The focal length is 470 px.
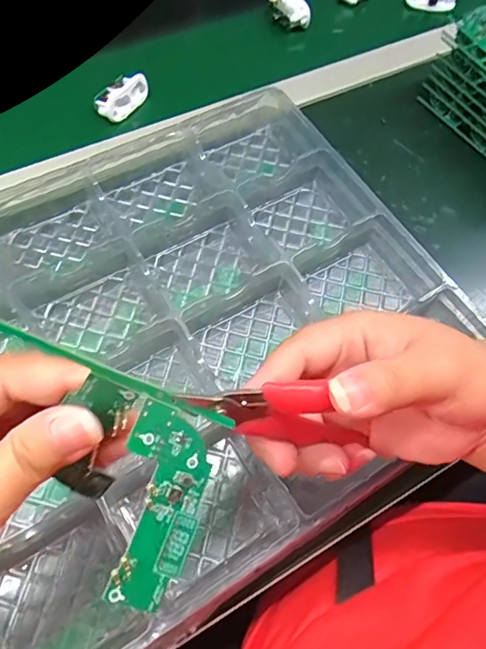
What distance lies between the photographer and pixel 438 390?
0.190m

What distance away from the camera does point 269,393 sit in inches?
6.88

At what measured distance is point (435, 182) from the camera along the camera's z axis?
447 mm

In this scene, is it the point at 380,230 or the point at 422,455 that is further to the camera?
the point at 380,230

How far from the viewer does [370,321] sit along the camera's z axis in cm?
21.8

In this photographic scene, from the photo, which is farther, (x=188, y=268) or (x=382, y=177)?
(x=382, y=177)

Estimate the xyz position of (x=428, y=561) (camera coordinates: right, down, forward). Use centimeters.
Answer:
(12.0, 15.3, 31.6)

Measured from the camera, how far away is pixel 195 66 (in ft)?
2.330

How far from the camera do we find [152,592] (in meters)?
0.152

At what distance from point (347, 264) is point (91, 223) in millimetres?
209

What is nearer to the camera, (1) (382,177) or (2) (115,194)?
(2) (115,194)

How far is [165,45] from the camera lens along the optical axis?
28.02 inches

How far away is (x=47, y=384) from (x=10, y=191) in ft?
0.825

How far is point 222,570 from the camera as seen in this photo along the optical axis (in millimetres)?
282

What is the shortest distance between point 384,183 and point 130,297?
263 millimetres

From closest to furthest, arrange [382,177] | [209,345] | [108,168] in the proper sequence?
[209,345]
[108,168]
[382,177]

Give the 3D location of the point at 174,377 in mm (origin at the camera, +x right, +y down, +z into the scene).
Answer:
(-48, 36, 328)

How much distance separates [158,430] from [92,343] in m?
0.195

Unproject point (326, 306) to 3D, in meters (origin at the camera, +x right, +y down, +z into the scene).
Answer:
(0.064, -0.014, 0.366)

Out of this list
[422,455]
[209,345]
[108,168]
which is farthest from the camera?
[108,168]

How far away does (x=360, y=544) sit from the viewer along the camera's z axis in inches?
14.27

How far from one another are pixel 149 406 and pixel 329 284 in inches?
9.59

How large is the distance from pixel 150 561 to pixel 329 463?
9.1 cm
